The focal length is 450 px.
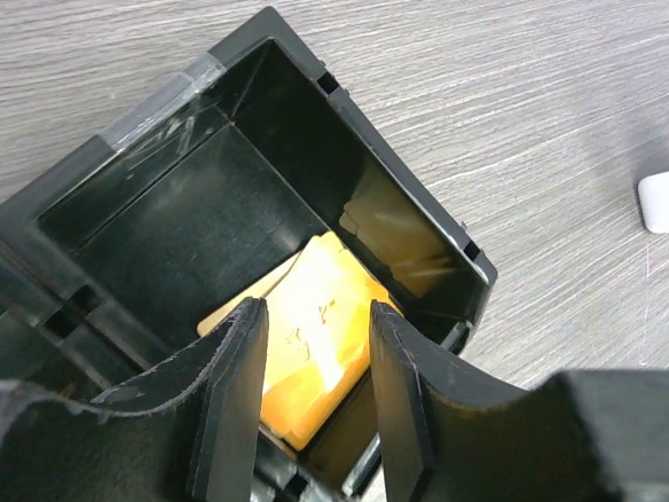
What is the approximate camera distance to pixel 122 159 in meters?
0.147

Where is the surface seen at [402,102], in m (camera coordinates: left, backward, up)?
(-0.042, -0.279, 0.092)

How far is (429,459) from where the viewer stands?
0.067 meters

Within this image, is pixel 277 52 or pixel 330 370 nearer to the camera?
pixel 277 52

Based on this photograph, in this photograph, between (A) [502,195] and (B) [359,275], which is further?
(A) [502,195]

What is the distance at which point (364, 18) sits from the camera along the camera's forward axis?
0.905ft

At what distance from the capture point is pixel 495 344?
0.285m

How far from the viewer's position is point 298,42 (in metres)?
0.166

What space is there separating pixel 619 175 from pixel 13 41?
39.9 cm

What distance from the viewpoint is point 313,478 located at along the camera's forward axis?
15.4 cm

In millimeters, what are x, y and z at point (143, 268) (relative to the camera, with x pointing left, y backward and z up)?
(88, -205, -8)

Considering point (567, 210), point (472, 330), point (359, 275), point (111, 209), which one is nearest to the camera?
point (111, 209)

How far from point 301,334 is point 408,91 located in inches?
6.51

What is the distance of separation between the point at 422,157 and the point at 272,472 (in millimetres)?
202

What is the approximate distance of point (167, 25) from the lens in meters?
0.225

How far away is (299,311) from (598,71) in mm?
314

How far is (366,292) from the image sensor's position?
0.238m

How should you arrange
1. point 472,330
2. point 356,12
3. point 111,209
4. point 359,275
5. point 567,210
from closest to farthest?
point 111,209 → point 472,330 → point 359,275 → point 356,12 → point 567,210

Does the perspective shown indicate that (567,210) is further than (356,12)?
Yes

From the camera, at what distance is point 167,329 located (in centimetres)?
20.5

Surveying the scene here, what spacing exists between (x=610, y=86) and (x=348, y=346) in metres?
0.309

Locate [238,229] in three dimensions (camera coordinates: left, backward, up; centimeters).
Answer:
(4.8, -22.6, 1.1)

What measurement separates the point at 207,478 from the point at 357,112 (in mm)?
139
